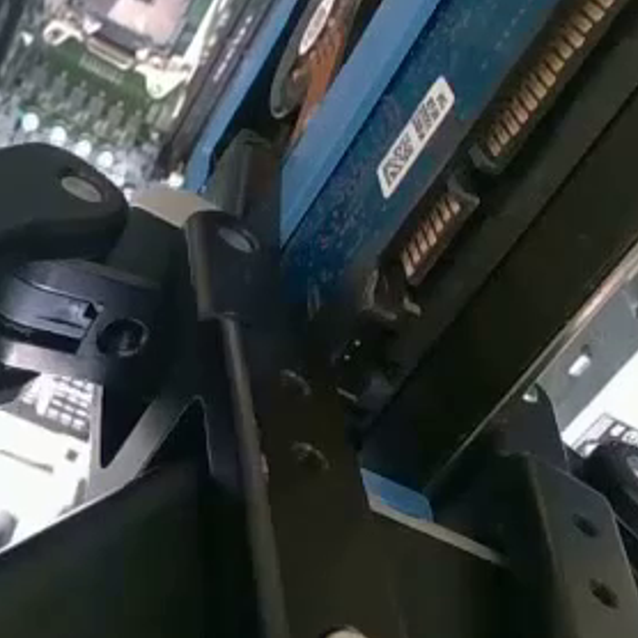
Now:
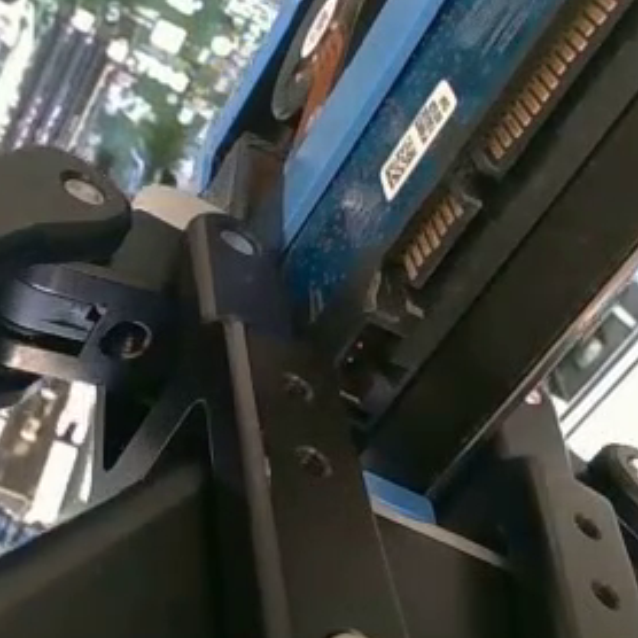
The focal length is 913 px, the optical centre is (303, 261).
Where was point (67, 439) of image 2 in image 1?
hidden
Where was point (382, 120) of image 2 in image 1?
moved
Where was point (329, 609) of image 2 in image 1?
on the gripper
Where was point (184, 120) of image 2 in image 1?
hidden
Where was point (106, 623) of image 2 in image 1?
on the gripper
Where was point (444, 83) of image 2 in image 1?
moved
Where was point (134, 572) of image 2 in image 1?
on the gripper
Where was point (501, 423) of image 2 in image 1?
on the gripper
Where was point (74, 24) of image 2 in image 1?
out of view
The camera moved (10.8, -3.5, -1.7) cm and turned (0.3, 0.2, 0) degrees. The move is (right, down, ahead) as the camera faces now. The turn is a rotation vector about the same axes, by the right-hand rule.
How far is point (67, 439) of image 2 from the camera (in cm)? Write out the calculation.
Match in image 1: hidden, so can't triangulate
Depth by eye ≈ 50.2 cm
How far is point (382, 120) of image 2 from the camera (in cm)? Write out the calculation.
Match in image 1: it moved, so can't triangulate
Depth by eye ≈ 12.2 cm
